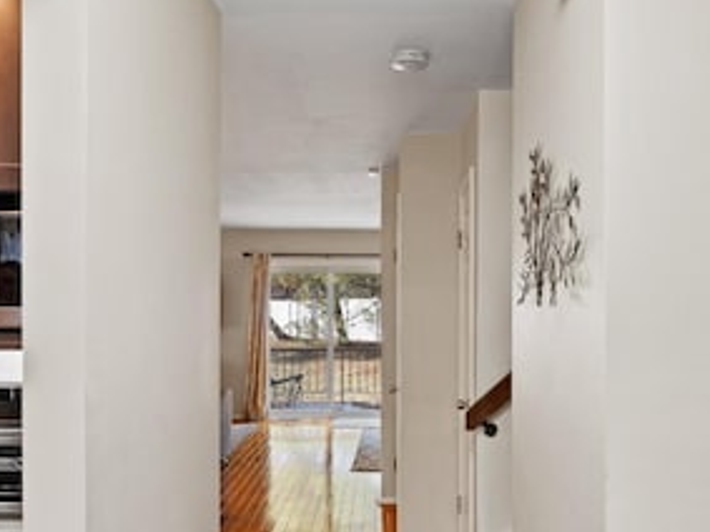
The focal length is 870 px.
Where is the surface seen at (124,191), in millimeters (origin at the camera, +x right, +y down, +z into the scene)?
(-485, -154, 1860)

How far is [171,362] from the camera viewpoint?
7.38 ft

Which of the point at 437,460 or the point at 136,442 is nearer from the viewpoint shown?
the point at 136,442

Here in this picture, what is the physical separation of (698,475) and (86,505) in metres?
1.13

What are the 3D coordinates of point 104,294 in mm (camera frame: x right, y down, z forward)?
(-489, 58, 1716)

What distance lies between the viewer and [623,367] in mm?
1573

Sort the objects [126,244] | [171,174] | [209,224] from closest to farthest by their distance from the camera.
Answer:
[126,244] → [171,174] → [209,224]

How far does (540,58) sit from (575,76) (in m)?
0.48

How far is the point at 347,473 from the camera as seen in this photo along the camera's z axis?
7.41 metres

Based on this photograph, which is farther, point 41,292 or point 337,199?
point 337,199

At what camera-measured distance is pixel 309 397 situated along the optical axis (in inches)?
462

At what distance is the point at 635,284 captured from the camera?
5.17 feet

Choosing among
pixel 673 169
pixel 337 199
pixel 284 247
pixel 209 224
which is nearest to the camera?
pixel 673 169

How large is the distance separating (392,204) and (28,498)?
446cm

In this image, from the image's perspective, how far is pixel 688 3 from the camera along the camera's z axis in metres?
1.59

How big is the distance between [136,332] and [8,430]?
0.38 meters

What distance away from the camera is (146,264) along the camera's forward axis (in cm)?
203

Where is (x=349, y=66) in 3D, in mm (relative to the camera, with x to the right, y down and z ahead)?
(-17, -807, 3578)

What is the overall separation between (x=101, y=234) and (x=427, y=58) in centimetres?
199

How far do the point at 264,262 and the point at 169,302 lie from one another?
8.48 meters

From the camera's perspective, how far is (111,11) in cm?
179

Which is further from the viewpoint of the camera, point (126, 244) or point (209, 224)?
point (209, 224)

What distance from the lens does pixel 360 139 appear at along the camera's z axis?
5.00 meters
